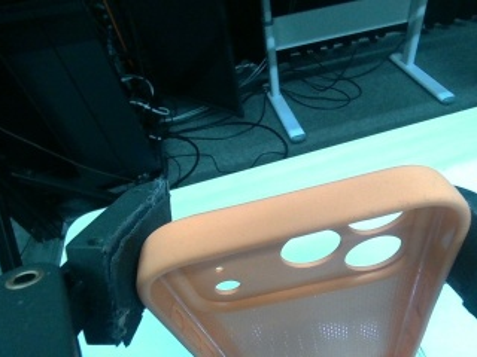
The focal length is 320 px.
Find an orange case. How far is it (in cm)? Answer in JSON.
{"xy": [327, 307], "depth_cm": 9.3}
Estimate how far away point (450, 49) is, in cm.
181.9
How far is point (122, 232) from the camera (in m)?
0.069
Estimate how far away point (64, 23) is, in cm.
85.6
